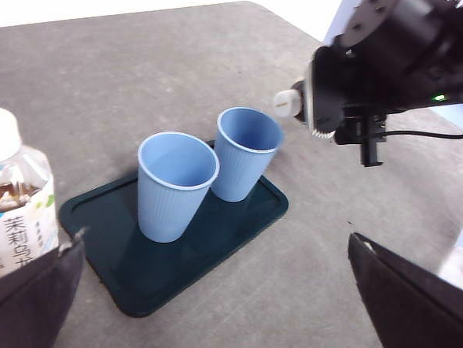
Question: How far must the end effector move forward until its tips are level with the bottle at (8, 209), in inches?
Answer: 3.2 in

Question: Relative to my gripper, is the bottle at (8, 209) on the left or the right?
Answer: left

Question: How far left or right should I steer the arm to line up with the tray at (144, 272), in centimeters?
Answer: left: 7.9 cm

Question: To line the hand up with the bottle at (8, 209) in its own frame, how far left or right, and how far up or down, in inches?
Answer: left: 4.9 in, down: 1.2 in

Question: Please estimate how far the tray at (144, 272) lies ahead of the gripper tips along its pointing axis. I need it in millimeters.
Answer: 211 mm

